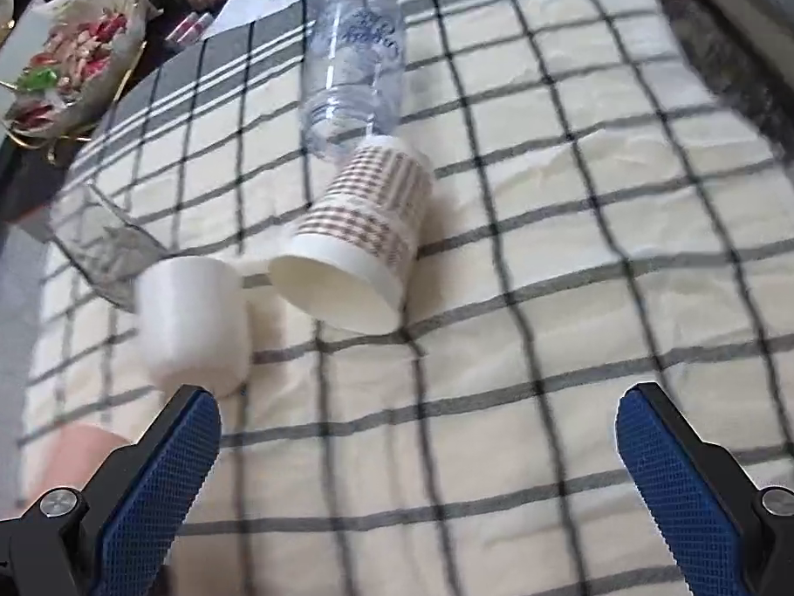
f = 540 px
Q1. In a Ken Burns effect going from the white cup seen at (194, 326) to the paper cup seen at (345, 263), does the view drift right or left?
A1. Right

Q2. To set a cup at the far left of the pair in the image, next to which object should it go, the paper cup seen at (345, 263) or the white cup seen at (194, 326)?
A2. The white cup

